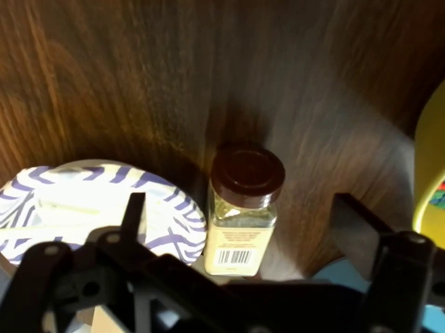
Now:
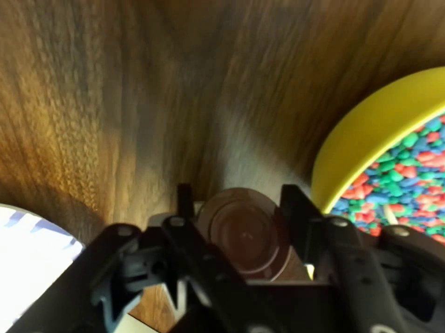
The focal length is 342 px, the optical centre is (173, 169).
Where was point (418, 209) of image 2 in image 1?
out of view
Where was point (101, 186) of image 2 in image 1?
[191, 145]
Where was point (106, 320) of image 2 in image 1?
on the gripper
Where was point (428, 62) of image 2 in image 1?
out of view
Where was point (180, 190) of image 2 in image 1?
moved
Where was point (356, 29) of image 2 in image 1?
out of view
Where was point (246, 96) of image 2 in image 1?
[353, 40]
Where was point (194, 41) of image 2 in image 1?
out of view
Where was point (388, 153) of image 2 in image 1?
out of view
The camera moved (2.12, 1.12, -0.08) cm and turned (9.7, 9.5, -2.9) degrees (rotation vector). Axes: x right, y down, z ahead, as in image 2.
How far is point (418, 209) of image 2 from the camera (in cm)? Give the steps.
Same point in image 1: out of view, so can't triangulate
Depth ≈ 20.5 cm
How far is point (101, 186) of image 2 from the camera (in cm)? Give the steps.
Same point in image 1: (191, 145)
Lens distortion: small
Corrected for the turn = (191, 145) rotated by (-9.7, -9.5, 2.9) degrees = (134, 203)
Shift in x = 134 - 101 = 33 px
Pixels from centre = 134 - 173 = -39 px
Depth = (focal length × move right - pixels from centre × move ahead) / shift = (342 × 2.12 - (-39) × (-0.08)) / 33 = (725.04 - 3.12) / 33 = 721.92 / 33 = 21.9 cm
